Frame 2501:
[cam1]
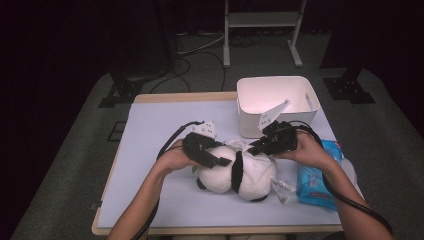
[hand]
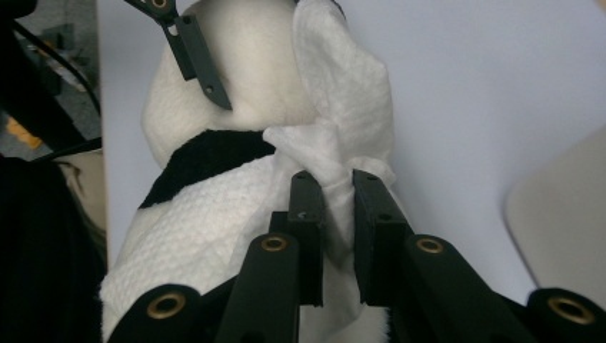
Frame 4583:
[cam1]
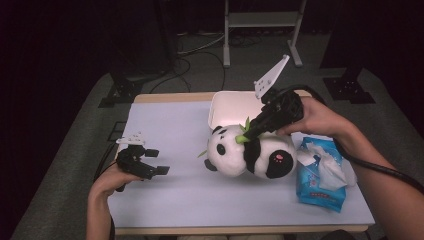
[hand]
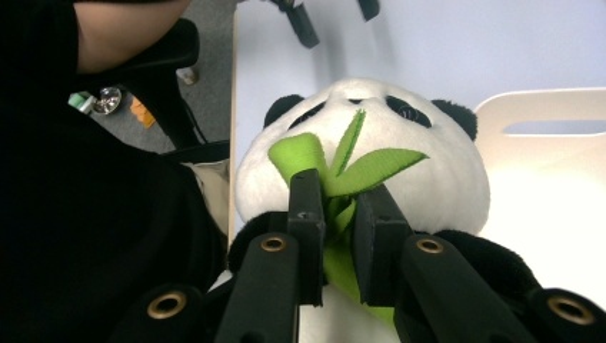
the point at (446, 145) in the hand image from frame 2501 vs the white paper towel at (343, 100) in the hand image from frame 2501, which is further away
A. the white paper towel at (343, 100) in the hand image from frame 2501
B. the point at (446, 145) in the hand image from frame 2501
B.
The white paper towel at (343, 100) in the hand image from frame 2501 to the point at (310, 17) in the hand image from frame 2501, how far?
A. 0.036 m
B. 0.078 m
A.
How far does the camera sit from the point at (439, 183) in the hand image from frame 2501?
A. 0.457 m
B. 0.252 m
B.
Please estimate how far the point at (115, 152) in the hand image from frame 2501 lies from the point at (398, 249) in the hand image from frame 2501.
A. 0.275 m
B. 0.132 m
A.
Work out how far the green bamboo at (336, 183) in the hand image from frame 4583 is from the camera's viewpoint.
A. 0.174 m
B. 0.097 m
B.
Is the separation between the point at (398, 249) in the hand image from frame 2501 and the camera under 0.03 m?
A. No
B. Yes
A.
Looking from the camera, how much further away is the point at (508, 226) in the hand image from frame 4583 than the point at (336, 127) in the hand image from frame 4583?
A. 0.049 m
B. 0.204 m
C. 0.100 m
B.
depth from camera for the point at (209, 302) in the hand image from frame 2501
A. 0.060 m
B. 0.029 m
A.
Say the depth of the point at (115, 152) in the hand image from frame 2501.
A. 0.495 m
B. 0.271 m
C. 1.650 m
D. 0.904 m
B.
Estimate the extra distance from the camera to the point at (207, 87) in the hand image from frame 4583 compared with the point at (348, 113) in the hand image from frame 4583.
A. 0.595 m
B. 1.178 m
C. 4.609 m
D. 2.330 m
B.
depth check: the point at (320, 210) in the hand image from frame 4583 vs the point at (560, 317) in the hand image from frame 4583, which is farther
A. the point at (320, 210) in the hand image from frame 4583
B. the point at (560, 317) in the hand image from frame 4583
A.
